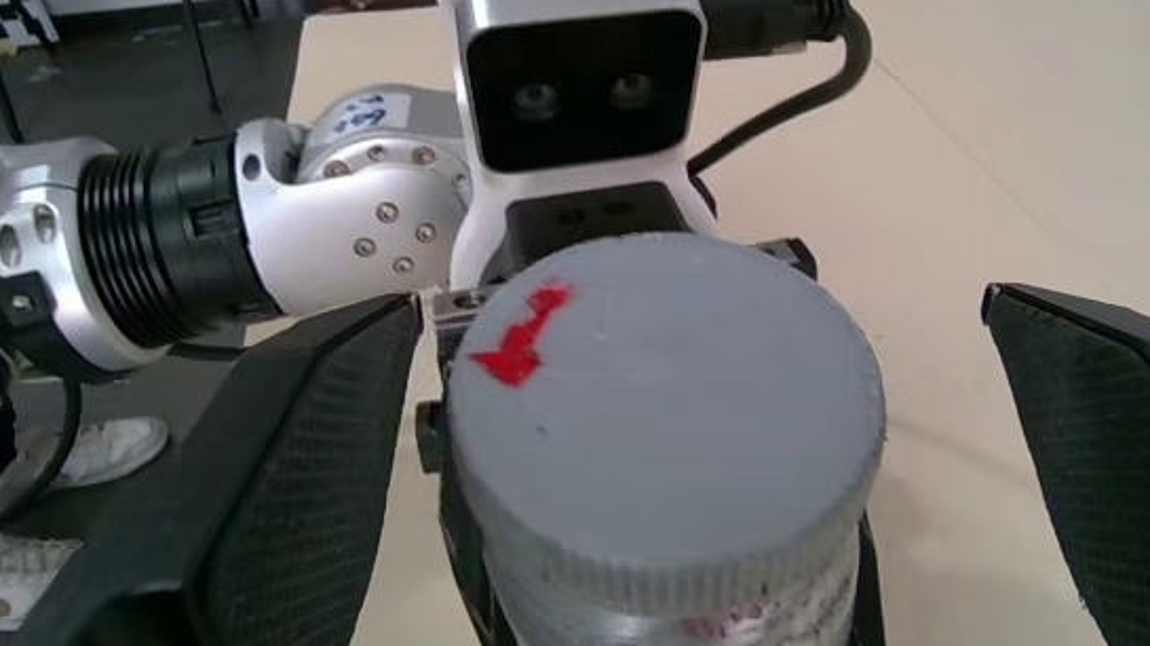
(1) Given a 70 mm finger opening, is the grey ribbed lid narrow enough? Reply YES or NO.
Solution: YES.
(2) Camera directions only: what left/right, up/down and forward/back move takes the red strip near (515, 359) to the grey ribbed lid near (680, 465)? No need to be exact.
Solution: Right by 17 mm, down by 8 mm, back by 11 mm.
